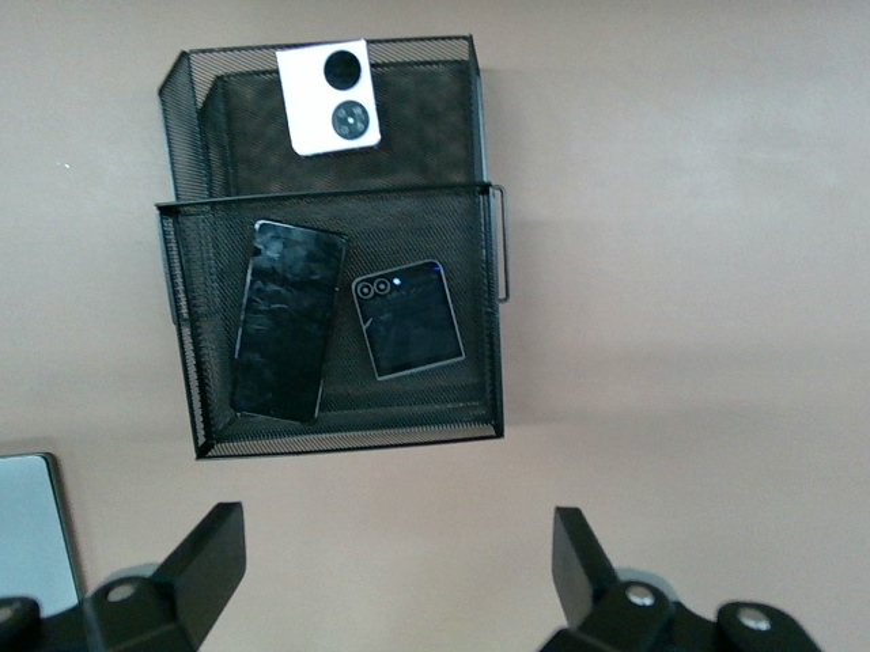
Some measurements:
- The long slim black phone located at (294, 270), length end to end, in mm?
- It measures roughly 152 mm.
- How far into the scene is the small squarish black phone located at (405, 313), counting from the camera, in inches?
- That's 16 in.
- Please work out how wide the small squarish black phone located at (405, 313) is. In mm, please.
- Somewhere near 71 mm.
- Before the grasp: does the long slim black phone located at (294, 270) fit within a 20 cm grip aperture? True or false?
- true
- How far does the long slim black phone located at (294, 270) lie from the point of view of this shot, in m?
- About 0.40 m from the camera.
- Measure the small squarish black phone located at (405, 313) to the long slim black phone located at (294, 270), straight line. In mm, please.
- I'd say 91 mm.
